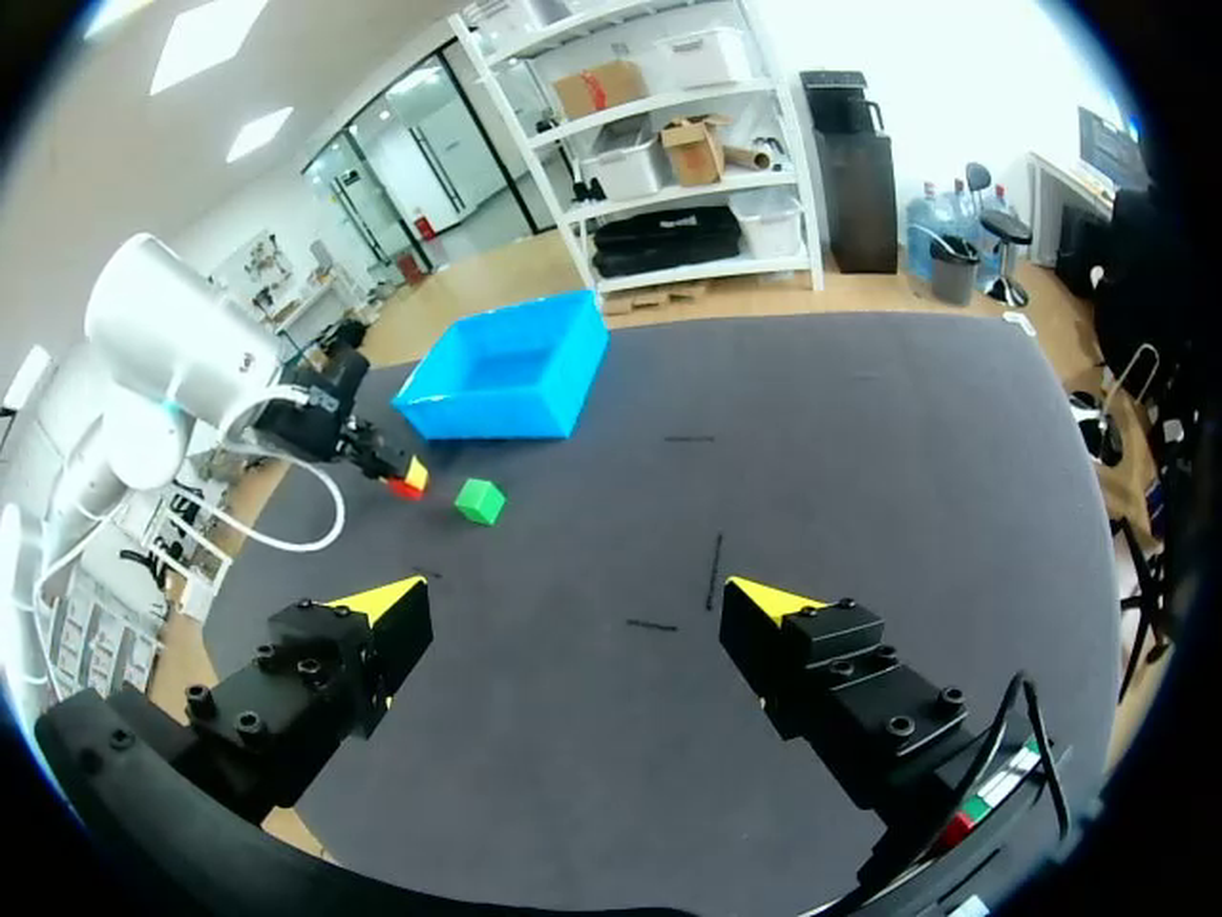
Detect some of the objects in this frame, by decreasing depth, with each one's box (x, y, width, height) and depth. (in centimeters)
1. black bag: [594, 206, 147, 71]; 168.3 cm
2. white metal shelf: [598, 246, 213, 48]; 158.3 cm
3. clear plastic storage box: [729, 187, 73, 71]; 137.9 cm
4. clear plastic storage box: [582, 115, 88, 86]; 130.5 cm
5. white metal shelf: [563, 166, 233, 59]; 126.6 cm
6. cardboard box: [661, 115, 68, 72]; 118.9 cm
7. blue plastic bin: [391, 290, 218, 149]; 52.2 cm
8. green cube: [454, 480, 52, 45]; 35.5 cm

